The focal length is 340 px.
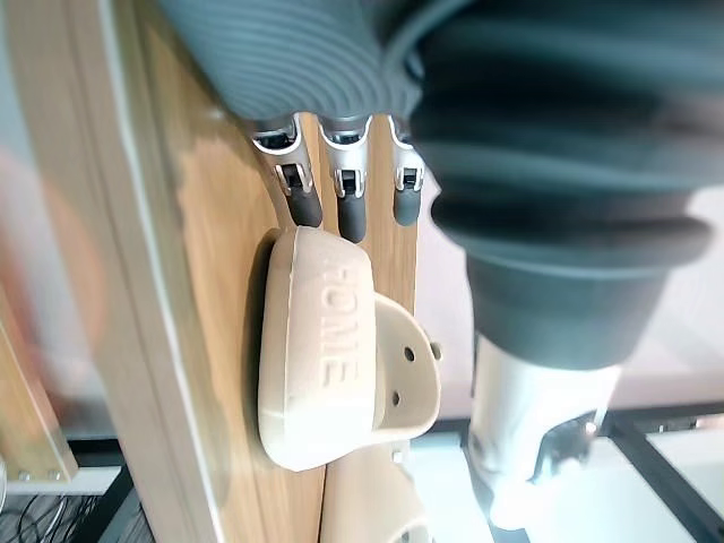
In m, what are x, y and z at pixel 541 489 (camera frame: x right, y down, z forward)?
(0.044, 0.054, 0.089)

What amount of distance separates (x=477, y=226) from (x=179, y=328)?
0.188 ft

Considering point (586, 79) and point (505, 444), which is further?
point (505, 444)

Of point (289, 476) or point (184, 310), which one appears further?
point (289, 476)

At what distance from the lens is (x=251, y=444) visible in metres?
0.095

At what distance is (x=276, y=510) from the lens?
0.119 meters

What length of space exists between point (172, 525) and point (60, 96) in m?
0.089

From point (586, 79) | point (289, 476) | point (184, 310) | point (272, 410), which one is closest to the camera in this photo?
point (586, 79)

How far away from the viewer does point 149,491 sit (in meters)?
0.075

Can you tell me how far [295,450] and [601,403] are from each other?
0.241 ft

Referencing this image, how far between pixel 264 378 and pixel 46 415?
1.273 ft

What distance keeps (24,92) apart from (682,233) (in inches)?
3.71

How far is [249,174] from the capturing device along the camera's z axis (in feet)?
0.308

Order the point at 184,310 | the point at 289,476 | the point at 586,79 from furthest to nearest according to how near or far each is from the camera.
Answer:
the point at 289,476 > the point at 184,310 > the point at 586,79

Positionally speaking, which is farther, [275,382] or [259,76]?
[275,382]

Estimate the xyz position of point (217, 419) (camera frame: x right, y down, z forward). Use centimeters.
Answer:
(-3.5, 3.1, 7.7)

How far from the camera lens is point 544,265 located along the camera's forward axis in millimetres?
55

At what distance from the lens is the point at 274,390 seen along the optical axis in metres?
0.087

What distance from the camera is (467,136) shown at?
5.2cm

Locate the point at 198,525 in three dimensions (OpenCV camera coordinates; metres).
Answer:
(-0.041, 0.057, 0.080)

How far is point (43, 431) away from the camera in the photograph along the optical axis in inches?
12.94

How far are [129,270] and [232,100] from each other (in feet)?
0.132

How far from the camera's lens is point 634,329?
0.061 meters
